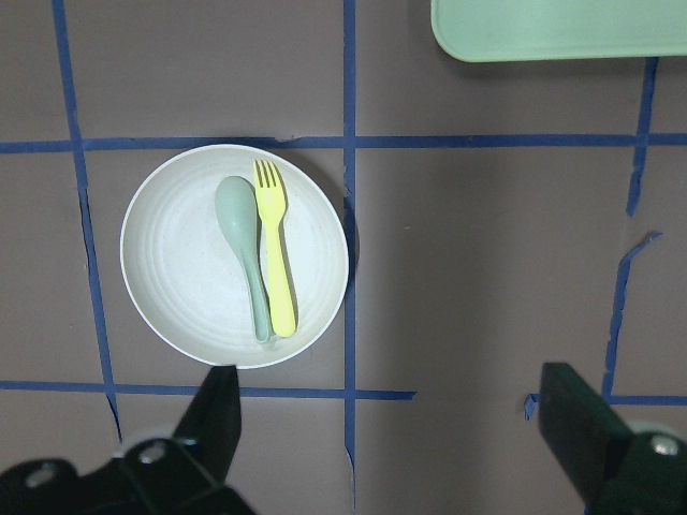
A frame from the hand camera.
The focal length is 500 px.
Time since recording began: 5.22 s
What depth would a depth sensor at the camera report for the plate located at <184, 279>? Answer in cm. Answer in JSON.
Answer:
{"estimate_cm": 46}
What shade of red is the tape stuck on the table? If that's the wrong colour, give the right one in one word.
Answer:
Blue
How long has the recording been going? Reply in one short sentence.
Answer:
The recording has been going for 5.22 s.
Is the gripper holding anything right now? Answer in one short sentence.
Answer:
No, the gripper is open and isn't holding or touching anything.
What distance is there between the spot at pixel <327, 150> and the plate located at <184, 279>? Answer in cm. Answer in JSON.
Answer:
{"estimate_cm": 18}
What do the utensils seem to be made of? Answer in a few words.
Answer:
Most likely plastic
